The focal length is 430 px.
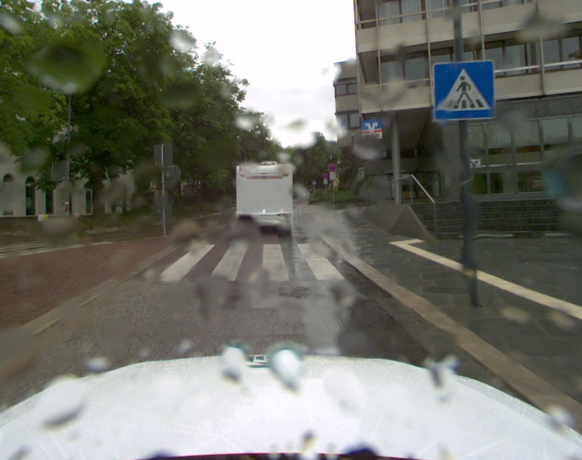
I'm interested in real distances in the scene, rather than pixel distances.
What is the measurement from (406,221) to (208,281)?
7.62 metres

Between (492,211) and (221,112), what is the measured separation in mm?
19853

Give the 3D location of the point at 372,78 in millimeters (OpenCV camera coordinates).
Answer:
(1069, -2028, 5758)

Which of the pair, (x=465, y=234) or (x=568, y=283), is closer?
(x=568, y=283)

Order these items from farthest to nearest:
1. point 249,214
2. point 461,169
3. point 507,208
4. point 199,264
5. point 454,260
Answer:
1. point 461,169
2. point 249,214
3. point 507,208
4. point 199,264
5. point 454,260

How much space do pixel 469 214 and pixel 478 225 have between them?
0.85 metres

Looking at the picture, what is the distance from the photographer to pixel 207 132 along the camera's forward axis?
3151cm

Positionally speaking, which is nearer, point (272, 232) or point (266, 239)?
point (266, 239)

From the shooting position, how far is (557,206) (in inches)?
500

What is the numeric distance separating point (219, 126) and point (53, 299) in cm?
2127

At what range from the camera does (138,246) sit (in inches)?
505

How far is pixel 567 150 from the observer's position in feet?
57.5

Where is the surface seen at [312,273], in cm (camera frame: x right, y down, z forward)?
(34, 79, 830)

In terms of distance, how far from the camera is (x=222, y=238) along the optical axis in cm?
1495

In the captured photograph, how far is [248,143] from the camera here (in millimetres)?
38681

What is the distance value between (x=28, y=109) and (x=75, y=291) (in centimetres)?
354

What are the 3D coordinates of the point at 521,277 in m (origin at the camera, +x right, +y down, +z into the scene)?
(3.47, 0.70, 6.98)

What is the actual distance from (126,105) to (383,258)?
56.6 ft

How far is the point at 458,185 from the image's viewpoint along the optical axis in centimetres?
1840

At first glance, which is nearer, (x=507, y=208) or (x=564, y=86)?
(x=507, y=208)

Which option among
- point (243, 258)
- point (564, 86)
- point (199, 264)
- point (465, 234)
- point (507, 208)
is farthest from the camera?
point (564, 86)

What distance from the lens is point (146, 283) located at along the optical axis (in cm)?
736

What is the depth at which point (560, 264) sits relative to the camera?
25.4 ft
